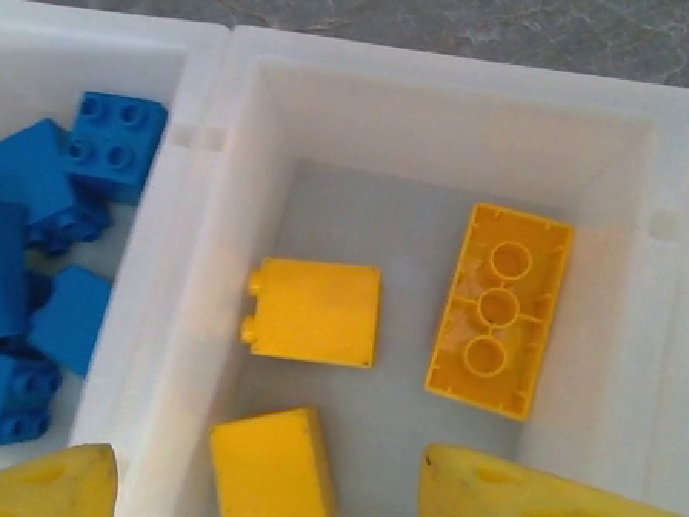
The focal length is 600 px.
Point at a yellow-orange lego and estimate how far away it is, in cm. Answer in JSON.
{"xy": [497, 320], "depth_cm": 19.0}
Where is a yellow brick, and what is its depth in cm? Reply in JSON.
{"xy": [316, 314], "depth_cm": 19.3}
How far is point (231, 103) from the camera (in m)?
0.17
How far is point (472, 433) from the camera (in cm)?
20.5
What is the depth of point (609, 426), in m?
0.13
